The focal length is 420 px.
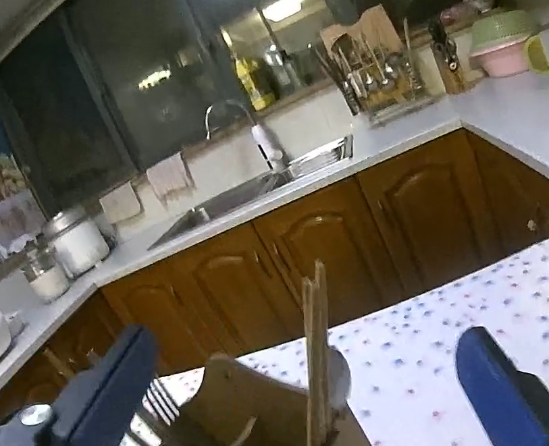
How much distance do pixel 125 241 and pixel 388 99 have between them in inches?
55.01

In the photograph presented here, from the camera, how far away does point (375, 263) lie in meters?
1.267

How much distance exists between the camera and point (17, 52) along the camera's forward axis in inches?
78.01

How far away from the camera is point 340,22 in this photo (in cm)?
165.6

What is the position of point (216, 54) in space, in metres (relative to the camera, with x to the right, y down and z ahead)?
(-0.279, -0.783, 1.818)

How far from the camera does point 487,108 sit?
99.2 cm

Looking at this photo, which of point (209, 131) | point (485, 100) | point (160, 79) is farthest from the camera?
point (160, 79)

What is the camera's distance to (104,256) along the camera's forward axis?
183.1 centimetres

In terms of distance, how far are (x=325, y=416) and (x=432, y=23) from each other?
1.449m

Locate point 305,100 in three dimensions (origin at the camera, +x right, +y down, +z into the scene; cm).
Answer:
(12.3, -49.5, 163.5)

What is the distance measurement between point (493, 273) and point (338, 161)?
2.797 feet

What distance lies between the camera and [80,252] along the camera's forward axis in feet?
5.662

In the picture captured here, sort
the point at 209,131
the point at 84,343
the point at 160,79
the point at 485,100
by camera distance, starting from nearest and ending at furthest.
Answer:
1. the point at 485,100
2. the point at 84,343
3. the point at 209,131
4. the point at 160,79

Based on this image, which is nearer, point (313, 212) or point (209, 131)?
point (313, 212)

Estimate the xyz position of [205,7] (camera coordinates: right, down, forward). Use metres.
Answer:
(-0.337, -1.011, 1.754)

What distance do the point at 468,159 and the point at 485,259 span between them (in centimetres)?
33.5

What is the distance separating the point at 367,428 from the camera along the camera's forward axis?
36.1cm

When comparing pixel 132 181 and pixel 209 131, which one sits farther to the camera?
pixel 132 181

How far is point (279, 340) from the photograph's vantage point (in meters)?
1.439

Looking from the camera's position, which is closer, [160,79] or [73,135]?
[160,79]

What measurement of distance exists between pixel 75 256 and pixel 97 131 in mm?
731

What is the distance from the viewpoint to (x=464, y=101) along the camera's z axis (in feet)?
3.979

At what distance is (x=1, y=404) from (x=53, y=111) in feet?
5.530
